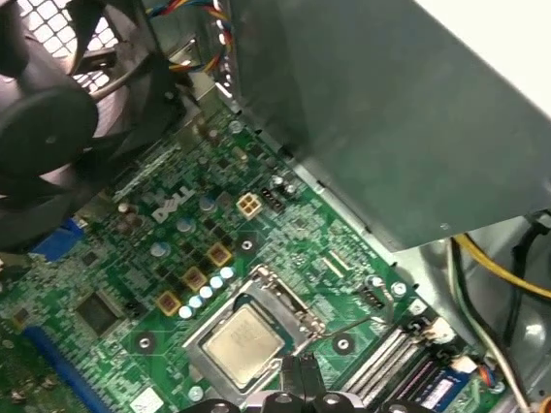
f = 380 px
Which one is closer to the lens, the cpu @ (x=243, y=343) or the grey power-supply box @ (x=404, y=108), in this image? It looks like the grey power-supply box is nearer.
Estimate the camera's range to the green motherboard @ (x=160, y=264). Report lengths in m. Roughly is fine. 0.21 m, roughly.
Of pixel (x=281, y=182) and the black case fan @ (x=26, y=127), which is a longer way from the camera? Pixel (x=281, y=182) is deeper.
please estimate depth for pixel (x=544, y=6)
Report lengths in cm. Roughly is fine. Around 9 cm.
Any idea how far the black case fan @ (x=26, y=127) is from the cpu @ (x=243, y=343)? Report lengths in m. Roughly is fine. About 0.14 m apart.
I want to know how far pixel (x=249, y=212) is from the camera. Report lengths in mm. Somewhere near 217 mm.
